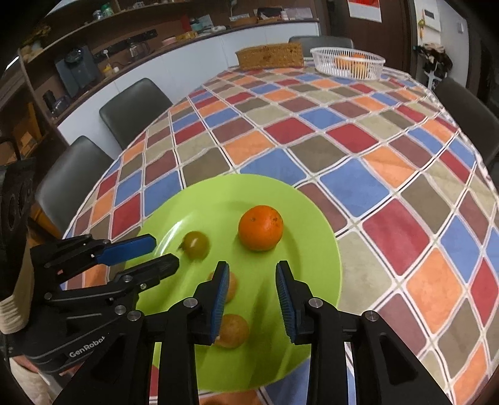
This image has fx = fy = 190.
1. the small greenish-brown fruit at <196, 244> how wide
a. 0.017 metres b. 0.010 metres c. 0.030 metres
c.
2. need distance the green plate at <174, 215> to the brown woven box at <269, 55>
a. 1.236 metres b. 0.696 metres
b.
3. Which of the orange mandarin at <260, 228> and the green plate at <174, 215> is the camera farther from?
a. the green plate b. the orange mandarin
a.
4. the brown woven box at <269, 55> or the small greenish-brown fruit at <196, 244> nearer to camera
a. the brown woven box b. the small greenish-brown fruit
b.
